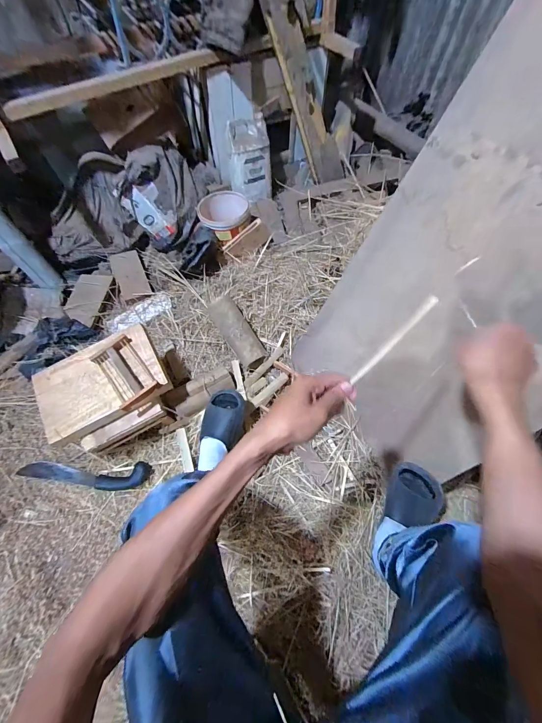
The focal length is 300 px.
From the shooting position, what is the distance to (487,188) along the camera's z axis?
501 millimetres

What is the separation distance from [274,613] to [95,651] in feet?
1.759

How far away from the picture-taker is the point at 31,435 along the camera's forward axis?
32.75 inches

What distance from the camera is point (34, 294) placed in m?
0.987

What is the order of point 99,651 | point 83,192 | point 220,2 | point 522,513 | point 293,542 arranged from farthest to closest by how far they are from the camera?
point 83,192, point 220,2, point 293,542, point 522,513, point 99,651

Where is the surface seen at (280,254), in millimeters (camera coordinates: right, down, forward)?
(31, -367, 1036)

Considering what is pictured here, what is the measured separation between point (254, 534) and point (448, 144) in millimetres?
879

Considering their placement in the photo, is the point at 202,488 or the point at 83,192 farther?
the point at 83,192

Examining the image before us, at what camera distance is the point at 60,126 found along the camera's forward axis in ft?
3.335

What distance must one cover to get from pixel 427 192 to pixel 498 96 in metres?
0.147

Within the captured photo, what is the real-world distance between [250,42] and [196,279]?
0.745 metres

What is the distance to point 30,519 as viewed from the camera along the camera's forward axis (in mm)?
759

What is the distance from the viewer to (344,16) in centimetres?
134.1

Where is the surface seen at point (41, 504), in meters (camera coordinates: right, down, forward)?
(-0.583, 0.364, 0.772)

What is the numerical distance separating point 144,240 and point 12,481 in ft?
2.829

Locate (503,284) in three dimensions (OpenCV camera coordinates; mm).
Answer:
(387, -128, 504)

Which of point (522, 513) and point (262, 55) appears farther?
point (262, 55)

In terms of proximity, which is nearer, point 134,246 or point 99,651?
point 99,651

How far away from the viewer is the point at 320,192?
1159mm

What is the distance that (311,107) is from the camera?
1062 mm

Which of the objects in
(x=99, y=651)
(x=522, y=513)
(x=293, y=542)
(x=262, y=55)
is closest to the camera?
(x=99, y=651)

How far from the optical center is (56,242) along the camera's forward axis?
1063mm

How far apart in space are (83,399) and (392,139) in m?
1.643
